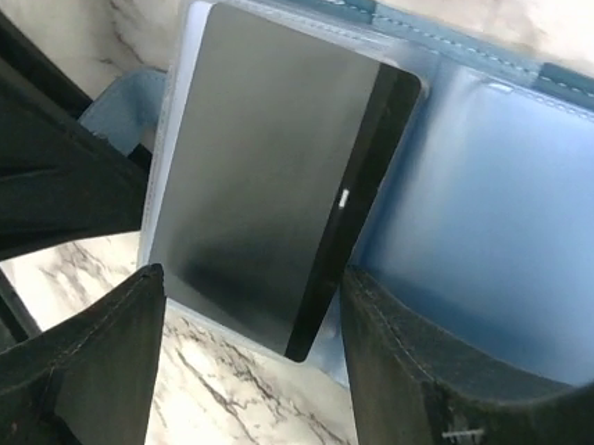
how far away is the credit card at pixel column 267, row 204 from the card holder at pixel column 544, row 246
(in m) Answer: It's about 0.066 meters.
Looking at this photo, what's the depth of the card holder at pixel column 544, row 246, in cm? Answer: Roughly 11.9 centimeters from the viewpoint.
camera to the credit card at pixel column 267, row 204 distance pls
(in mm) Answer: I'd estimate 142 millimeters.
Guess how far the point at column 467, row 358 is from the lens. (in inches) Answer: 3.3 inches.
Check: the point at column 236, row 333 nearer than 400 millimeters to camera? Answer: Yep.
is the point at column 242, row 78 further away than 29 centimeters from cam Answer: Nope.
